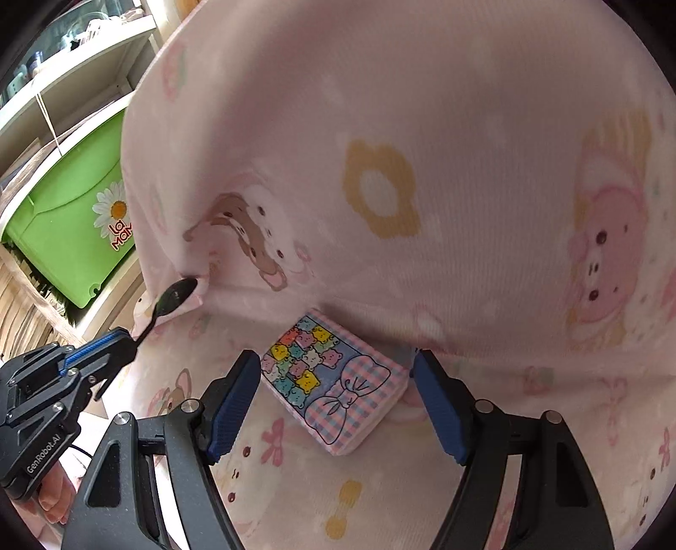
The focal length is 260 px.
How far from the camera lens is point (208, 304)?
0.220m

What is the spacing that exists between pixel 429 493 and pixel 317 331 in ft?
0.347

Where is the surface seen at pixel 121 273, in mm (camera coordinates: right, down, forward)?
(-393, -21, 352)

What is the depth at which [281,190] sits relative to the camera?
0.322 feet

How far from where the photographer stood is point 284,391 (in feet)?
0.399

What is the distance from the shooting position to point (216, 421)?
6.7cm

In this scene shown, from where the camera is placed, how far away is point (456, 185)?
0.200 ft

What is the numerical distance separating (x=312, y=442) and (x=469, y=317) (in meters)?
0.105

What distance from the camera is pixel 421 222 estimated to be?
0.251 ft

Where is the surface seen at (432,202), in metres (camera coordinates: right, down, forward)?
(0.027, -0.024, 0.069)

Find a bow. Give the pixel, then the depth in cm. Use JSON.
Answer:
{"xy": [334, 391], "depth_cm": 11.4}

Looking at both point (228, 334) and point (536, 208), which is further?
point (228, 334)

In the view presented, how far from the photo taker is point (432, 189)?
6.6 cm

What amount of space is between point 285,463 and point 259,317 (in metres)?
0.110

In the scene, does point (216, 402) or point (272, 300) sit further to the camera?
point (272, 300)

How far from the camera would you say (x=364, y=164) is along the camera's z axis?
7.0 centimetres

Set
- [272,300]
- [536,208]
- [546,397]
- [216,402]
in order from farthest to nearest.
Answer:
[272,300] → [546,397] → [216,402] → [536,208]

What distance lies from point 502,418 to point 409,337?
66 millimetres
